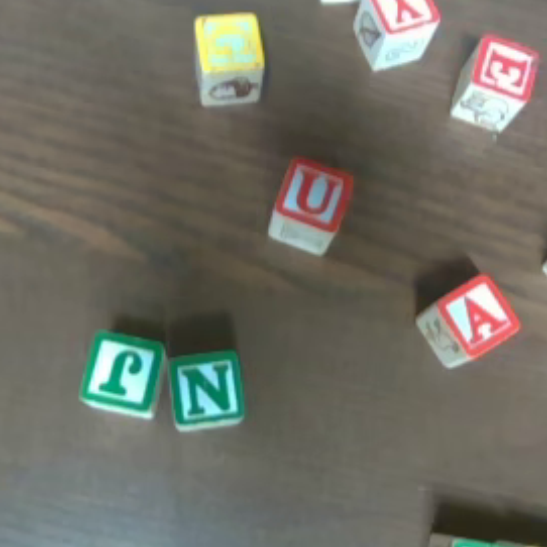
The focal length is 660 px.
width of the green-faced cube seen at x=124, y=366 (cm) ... 3.0
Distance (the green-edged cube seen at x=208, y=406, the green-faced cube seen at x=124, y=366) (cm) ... 3.9
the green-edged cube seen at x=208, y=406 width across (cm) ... 2.9
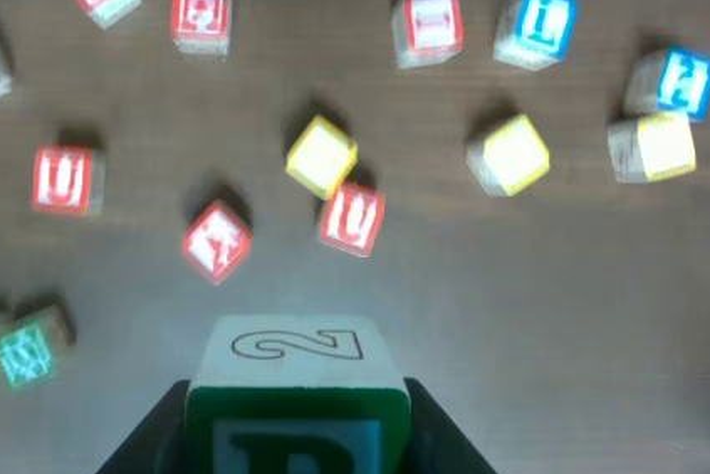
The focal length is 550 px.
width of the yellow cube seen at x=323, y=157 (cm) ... 3.3
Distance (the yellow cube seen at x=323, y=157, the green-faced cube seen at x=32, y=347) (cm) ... 19.3
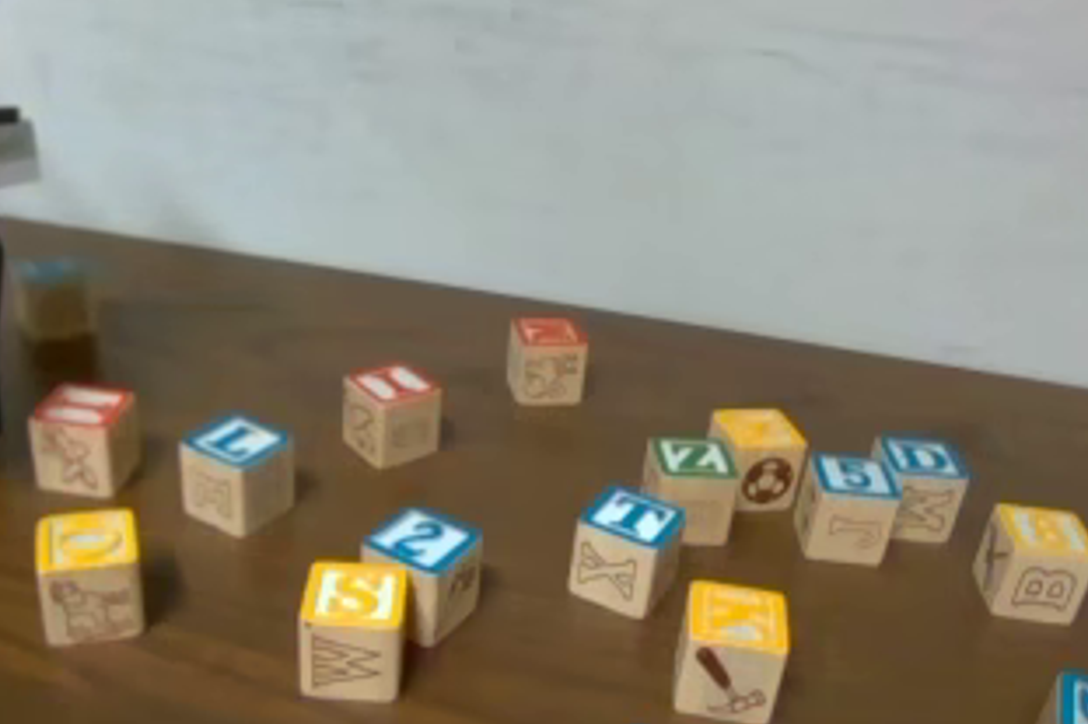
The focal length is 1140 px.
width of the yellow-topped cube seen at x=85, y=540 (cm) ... 2.9
